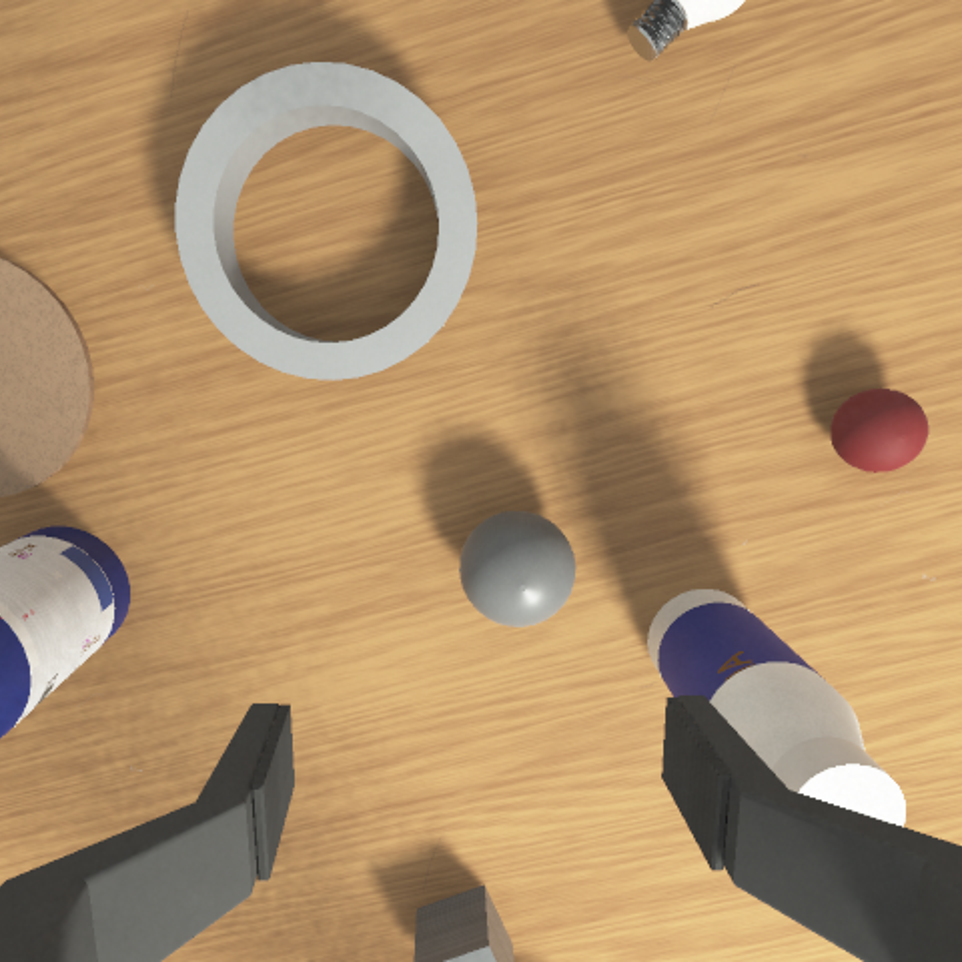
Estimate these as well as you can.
**To line the hand up with the ball at (878, 429), how far left or right, and how far up or down?**
147 mm to the right / 40 mm up

**Find: distance between gripper tips and the cube.**
approximately 219 mm

**Distance from the jaw tips to the ball at (878, 429) along the approach axis?**
approximately 125 mm

**Where is the roll of tape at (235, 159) left-right relative to the gripper fingers, and how far?**
72 mm to the left

